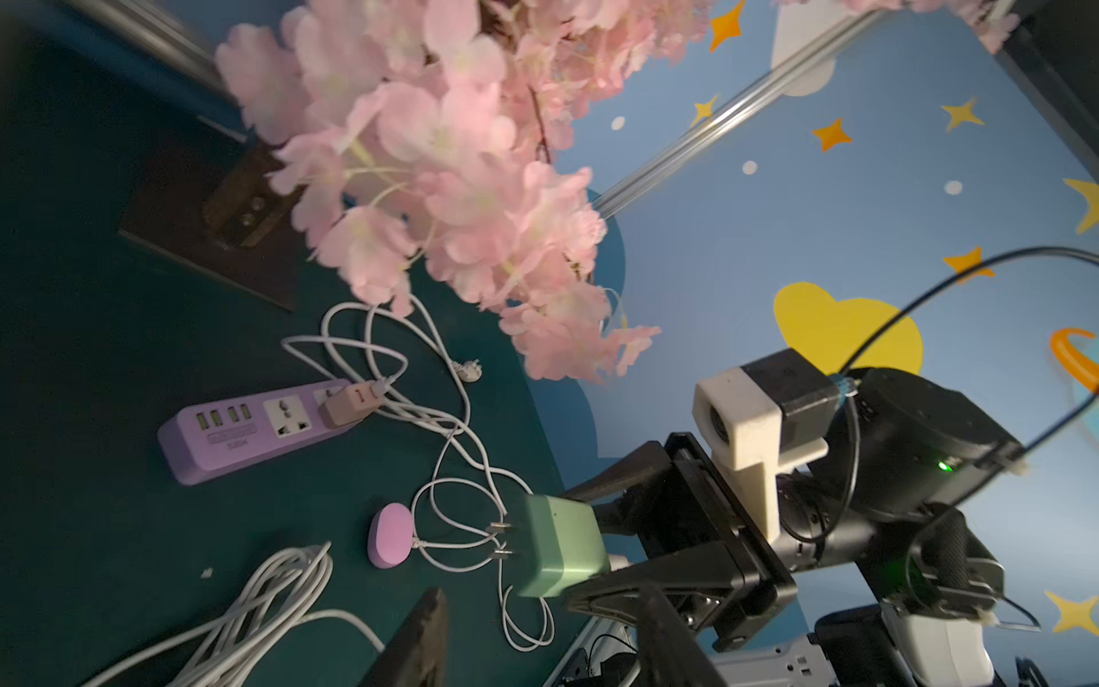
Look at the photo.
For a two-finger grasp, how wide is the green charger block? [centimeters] 4.5cm
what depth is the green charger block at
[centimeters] 17.2cm
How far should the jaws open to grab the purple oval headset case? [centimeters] 4.6cm
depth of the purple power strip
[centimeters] 31.4cm
